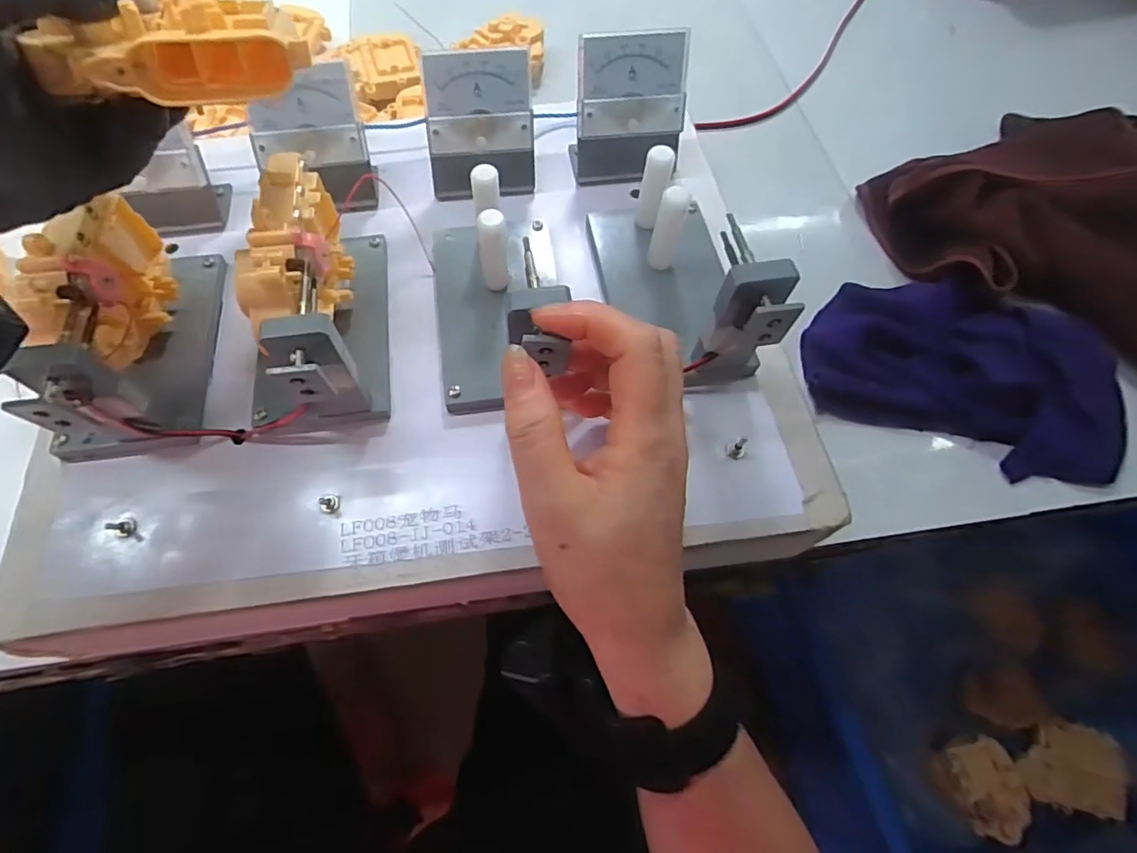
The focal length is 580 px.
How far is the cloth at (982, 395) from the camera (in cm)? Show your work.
Opposite edges: (799, 339), (1126, 422)
Physical size ≈ 21.8 cm
Apparent size = sqrt((1126 - 799)^2 + (422 - 339)^2) = 337 px
Depth = focal length * physical size / apparent size = 580 * 21.8 / 337 = 37.5 cm
